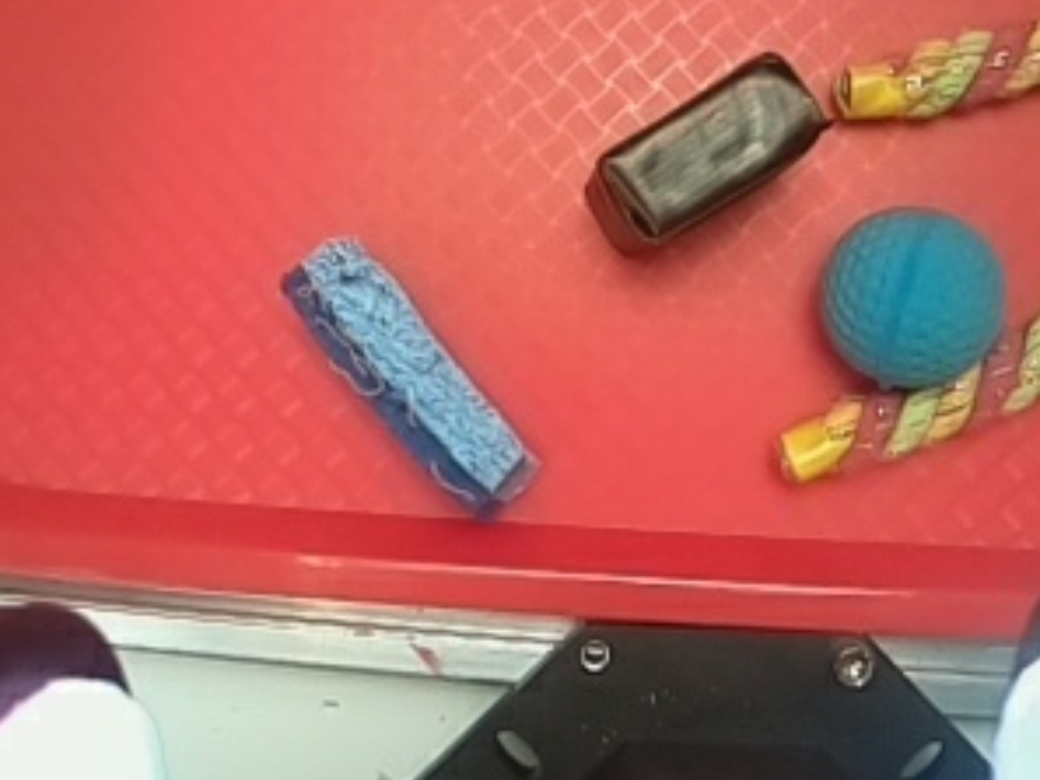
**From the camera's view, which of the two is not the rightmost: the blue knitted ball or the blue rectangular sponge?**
The blue rectangular sponge.

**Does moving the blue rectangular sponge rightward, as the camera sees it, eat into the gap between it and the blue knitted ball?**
Yes.

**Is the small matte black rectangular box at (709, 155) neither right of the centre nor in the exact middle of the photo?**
No.

